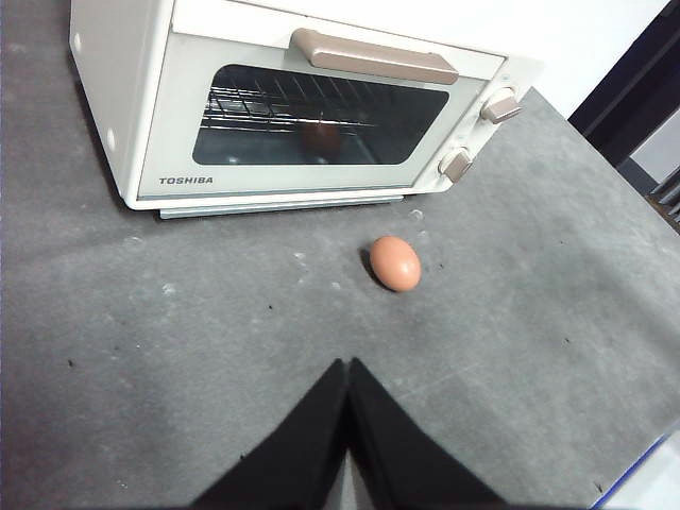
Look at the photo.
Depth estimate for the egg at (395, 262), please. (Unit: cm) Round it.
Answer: 46
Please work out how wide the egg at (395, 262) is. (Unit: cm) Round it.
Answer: 5
